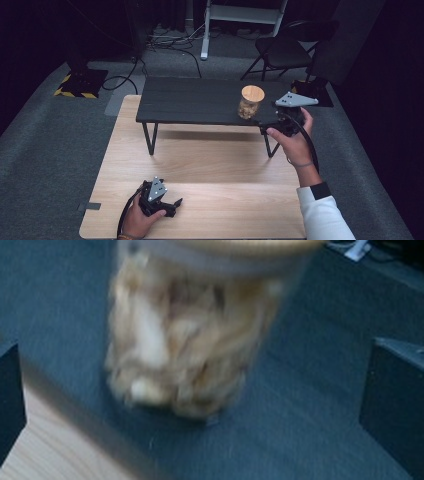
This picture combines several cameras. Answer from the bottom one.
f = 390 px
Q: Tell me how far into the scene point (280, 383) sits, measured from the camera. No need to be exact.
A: about 22 cm
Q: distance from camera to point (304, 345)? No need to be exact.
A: about 24 cm
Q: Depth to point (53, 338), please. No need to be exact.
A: about 20 cm
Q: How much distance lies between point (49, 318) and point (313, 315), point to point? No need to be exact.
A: about 17 cm
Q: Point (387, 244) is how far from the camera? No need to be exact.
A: about 231 cm
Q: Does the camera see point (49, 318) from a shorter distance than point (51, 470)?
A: yes
